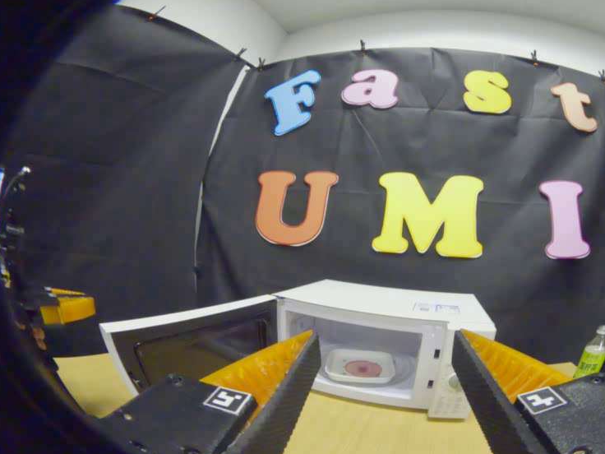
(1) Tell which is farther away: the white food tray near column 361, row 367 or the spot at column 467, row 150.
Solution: The spot at column 467, row 150.
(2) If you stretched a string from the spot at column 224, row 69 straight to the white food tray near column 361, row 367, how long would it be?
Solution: Approx. 142.4 centimetres.
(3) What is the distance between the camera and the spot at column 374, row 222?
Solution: Approx. 79.1 centimetres.
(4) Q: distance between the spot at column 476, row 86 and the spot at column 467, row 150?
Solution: Approx. 32.5 centimetres.
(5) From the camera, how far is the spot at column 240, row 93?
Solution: Approx. 101.3 centimetres.
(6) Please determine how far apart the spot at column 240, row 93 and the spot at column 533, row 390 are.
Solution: Approx. 127.4 centimetres.
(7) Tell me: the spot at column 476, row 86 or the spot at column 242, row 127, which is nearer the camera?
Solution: The spot at column 476, row 86.
